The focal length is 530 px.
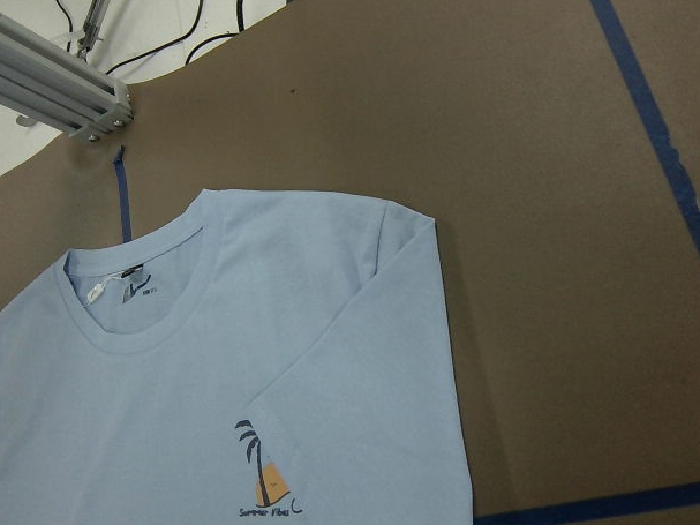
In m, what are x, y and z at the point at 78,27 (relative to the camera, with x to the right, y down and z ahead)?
(-0.378, -0.329, 0.740)

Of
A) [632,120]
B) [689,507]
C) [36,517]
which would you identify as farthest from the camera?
[36,517]

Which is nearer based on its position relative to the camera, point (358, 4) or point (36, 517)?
point (358, 4)

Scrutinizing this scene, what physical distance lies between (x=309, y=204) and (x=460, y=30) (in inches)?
6.23

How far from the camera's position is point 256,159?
1.378 feet

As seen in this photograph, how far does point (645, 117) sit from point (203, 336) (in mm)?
330

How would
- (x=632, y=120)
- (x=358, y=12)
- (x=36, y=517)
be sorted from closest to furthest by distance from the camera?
(x=632, y=120) < (x=358, y=12) < (x=36, y=517)

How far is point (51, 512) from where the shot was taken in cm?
44.5

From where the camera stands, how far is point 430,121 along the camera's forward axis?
360 millimetres

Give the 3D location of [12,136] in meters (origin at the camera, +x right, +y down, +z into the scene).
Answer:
(-0.487, -0.181, 0.764)

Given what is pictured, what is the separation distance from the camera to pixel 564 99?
1.059ft

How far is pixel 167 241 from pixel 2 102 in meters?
0.171

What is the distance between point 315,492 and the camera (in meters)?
0.344

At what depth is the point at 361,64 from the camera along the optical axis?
393 mm

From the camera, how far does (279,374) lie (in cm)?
37.3

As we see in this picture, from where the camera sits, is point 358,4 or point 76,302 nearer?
point 358,4

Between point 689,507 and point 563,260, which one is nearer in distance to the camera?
point 689,507

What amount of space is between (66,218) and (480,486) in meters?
0.437

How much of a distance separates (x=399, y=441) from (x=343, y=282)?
109 mm

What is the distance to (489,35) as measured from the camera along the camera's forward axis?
1.156 feet

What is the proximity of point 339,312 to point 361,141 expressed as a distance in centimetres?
12.3

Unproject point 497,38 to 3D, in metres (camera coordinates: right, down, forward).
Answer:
(0.097, -0.147, 0.349)

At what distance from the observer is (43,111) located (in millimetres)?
450
